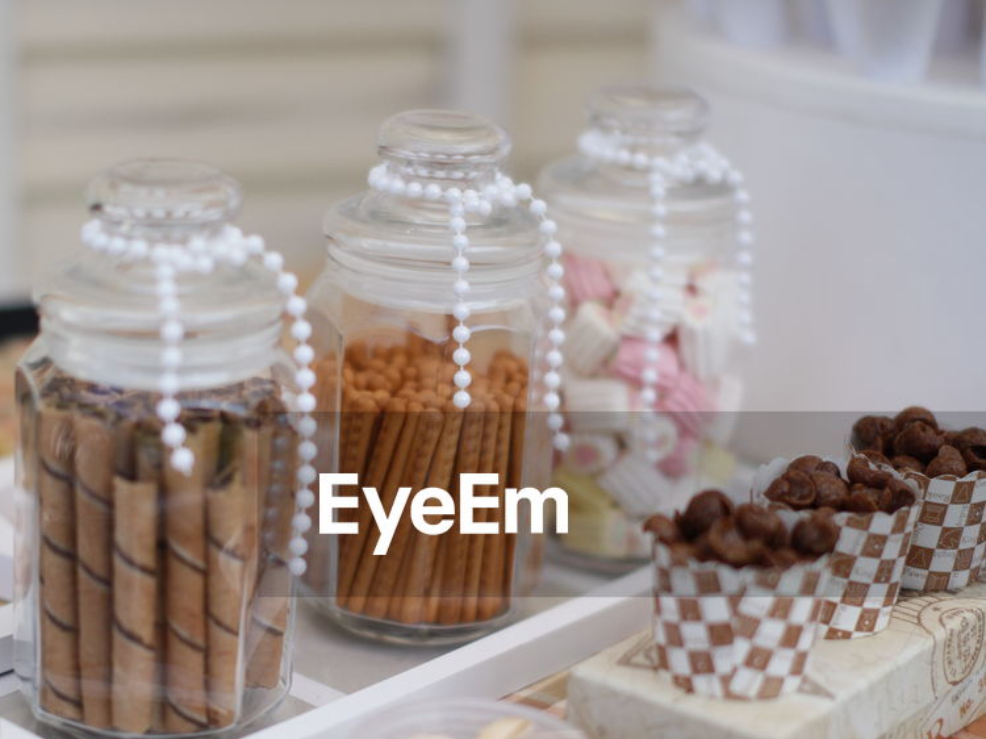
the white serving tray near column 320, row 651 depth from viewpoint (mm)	1107
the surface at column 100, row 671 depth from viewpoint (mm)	1003
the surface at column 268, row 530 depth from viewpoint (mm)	1021
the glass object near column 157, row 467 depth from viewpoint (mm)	974
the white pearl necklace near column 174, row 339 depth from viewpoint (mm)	961
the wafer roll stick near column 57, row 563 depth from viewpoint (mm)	1000
